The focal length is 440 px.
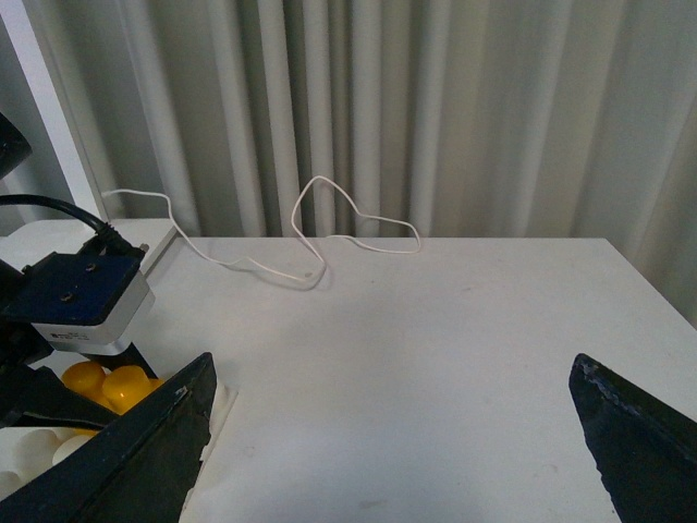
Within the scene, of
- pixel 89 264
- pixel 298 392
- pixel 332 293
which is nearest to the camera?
pixel 89 264

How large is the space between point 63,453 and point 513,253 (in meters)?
0.500

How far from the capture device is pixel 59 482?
0.202 feet

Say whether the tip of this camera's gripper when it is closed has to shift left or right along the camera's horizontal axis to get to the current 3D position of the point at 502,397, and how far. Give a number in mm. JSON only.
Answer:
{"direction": "right", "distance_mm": 117}

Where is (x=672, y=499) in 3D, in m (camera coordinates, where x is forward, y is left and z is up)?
(0.072, -0.054, -0.039)

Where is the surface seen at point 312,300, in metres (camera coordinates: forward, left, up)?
(0.471, 0.040, -0.036)

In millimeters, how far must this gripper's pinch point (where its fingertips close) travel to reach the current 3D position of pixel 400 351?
307

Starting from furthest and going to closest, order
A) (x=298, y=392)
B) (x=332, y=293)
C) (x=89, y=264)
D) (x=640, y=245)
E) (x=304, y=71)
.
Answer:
(x=640, y=245), (x=304, y=71), (x=332, y=293), (x=298, y=392), (x=89, y=264)

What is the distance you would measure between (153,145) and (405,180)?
13.53 inches

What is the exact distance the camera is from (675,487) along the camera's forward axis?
71 millimetres

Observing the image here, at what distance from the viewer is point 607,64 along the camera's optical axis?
0.512 meters

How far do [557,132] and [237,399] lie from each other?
49.4 centimetres

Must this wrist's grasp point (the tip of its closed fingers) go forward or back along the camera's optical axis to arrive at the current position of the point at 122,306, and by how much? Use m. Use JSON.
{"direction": "forward", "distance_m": 0.123}

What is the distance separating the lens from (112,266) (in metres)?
0.236

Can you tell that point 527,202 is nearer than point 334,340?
No

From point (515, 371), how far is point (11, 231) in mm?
740

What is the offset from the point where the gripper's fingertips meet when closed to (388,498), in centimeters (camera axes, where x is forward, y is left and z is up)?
(18.1, -1.8, -12.9)

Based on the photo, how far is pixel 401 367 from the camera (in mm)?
382

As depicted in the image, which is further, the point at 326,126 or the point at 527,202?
the point at 527,202

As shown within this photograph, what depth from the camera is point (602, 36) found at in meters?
0.496

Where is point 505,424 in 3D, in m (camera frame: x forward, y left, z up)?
(0.327, -0.119, -0.120)

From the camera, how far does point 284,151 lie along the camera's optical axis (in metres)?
0.556

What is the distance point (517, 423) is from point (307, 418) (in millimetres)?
161

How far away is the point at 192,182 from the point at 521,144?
1.473 ft

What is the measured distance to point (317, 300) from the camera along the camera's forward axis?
1.544 ft

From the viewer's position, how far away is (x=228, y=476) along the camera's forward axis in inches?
11.64

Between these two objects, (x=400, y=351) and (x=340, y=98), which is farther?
(x=340, y=98)
